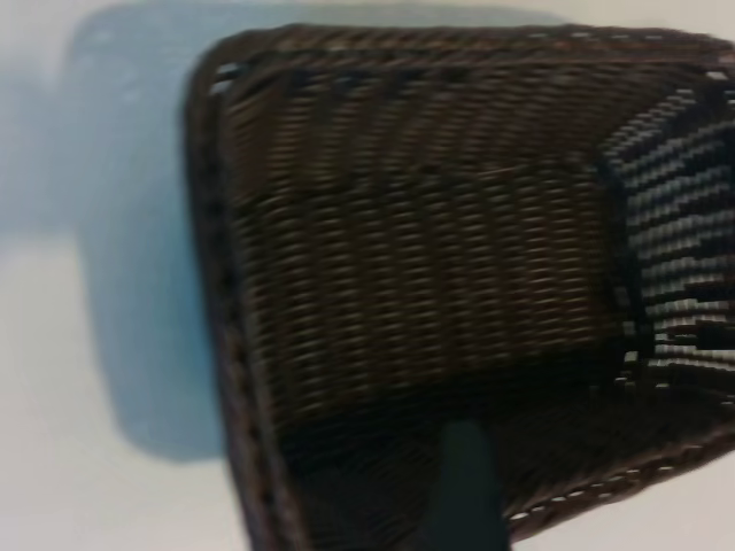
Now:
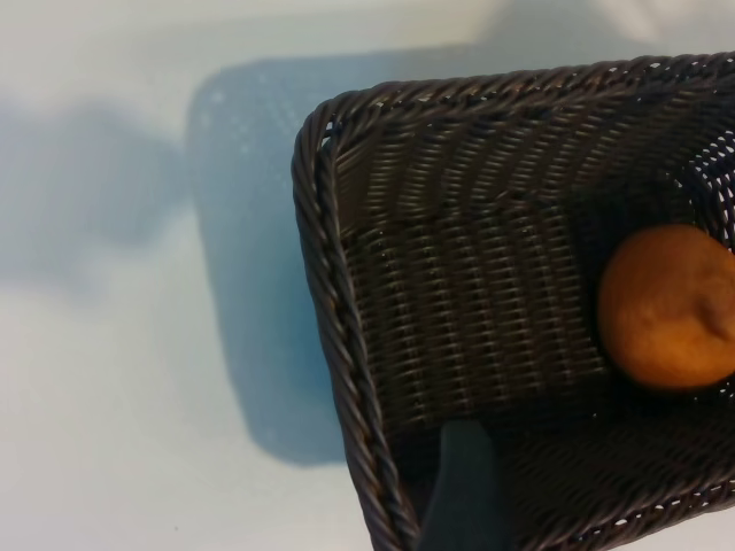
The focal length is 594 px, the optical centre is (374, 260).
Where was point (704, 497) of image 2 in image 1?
[605, 488]
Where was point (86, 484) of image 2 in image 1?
out of view
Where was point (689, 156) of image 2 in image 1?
[604, 139]
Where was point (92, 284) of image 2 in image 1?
out of view
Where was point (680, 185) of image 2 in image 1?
[589, 171]
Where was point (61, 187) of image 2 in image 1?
out of view
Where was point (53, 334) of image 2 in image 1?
out of view
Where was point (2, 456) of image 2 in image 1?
out of view
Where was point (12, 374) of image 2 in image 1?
out of view
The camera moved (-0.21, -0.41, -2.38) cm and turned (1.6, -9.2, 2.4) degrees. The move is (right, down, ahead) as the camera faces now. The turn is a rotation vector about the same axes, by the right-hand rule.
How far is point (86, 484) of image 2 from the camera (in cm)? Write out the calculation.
Match in image 1: out of view, so can't triangulate
Estimated depth ≈ 23.5 cm
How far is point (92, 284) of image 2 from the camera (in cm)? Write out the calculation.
Match in image 1: out of view, so can't triangulate
Estimated depth ≈ 24.2 cm
